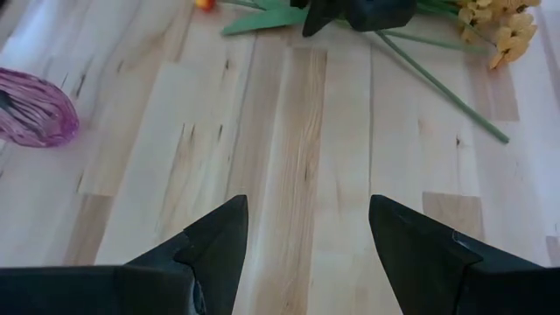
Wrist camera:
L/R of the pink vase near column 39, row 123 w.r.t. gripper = left
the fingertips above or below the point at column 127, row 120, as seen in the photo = below
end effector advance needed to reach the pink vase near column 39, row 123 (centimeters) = 13
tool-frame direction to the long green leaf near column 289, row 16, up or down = up
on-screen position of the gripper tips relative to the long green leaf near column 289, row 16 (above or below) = below
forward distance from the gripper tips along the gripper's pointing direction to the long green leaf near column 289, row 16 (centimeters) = 24
